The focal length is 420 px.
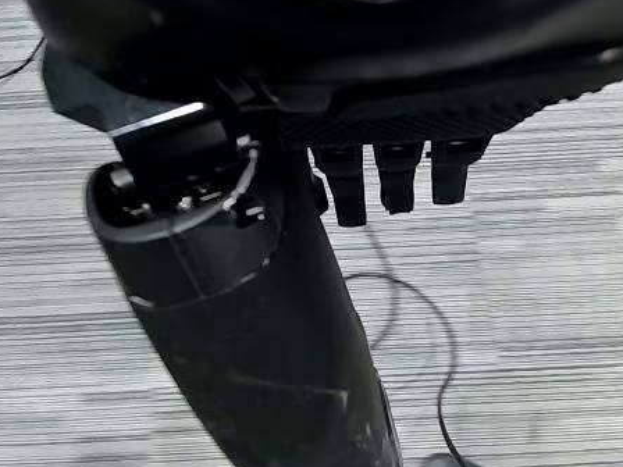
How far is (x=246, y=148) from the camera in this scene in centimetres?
6.3

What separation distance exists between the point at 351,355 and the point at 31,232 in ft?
2.421

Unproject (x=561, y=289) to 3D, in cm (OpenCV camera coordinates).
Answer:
(35.1, 7.9, 56.9)

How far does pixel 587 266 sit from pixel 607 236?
0.055 metres

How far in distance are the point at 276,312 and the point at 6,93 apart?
91.0cm

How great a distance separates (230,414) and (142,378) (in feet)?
1.937

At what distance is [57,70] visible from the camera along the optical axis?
6.8cm

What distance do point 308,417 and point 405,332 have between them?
1.716 feet

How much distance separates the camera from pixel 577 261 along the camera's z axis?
578mm

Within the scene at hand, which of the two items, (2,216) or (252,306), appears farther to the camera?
(2,216)

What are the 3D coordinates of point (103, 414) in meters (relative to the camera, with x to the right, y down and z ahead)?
(-0.279, 0.245, 0.590)

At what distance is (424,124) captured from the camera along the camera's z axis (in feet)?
0.213

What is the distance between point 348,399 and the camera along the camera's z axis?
8.4 centimetres

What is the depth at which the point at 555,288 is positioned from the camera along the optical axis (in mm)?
571

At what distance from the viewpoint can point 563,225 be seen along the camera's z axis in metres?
0.596

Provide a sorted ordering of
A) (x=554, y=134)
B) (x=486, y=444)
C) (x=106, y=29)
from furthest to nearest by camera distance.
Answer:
1. (x=554, y=134)
2. (x=486, y=444)
3. (x=106, y=29)

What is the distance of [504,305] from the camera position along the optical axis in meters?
0.572

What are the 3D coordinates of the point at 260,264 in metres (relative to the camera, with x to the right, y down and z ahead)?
(-0.008, 0.005, 0.064)

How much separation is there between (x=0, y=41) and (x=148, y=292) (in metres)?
0.994

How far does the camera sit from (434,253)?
0.607 meters

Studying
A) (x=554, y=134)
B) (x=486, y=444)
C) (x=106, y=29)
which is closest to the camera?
(x=106, y=29)

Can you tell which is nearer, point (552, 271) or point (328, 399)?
point (328, 399)

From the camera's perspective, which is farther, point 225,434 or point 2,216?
point 2,216
